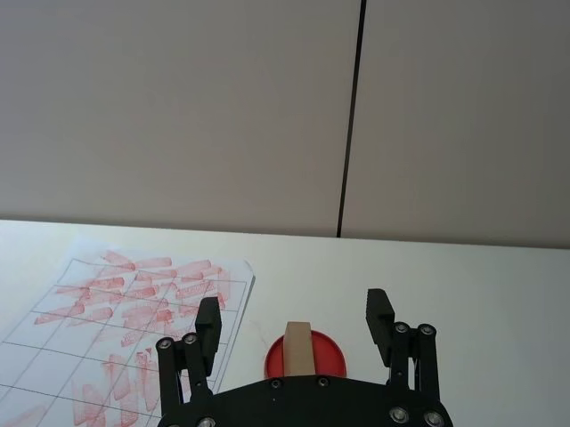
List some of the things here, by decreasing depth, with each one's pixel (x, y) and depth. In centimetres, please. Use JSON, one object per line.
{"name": "white paper pad", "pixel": [84, 354], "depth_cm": 30.0}
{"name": "red round lid", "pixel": [329, 358], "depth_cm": 29.5}
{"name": "wooden block", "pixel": [298, 359], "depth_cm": 25.4}

